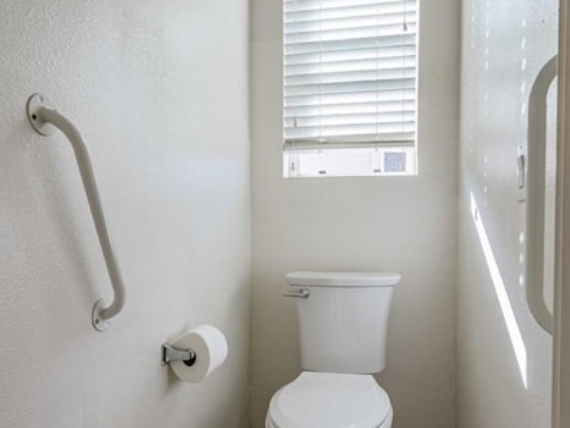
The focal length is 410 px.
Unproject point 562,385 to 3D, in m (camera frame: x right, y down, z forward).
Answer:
(0.33, 0.20, 0.45)

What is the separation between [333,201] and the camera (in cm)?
179

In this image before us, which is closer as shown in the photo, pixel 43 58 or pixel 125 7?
pixel 43 58

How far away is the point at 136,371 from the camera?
39.4 inches

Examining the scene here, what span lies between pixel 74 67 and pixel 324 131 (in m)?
1.17

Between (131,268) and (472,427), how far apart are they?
1215 mm

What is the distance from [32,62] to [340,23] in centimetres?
142

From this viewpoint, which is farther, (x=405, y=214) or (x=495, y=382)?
(x=405, y=214)

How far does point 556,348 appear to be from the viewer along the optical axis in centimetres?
46

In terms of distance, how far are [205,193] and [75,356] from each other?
0.70 metres

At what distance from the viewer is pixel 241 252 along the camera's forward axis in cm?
174

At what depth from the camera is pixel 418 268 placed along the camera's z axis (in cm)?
169

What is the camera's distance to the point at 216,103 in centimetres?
152

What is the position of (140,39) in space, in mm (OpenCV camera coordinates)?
(-361, -434, 1086)

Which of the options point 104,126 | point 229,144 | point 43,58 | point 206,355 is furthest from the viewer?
point 229,144

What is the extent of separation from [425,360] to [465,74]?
1169 millimetres

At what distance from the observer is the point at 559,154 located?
1.53 feet

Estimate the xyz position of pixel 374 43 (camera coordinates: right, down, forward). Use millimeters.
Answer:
(399, -737, 1824)

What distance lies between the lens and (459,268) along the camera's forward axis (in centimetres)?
160

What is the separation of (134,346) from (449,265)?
126 centimetres

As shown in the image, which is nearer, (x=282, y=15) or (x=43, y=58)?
(x=43, y=58)

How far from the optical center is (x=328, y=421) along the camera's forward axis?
3.66ft

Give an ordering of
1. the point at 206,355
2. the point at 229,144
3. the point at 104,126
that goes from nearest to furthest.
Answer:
the point at 104,126 < the point at 206,355 < the point at 229,144
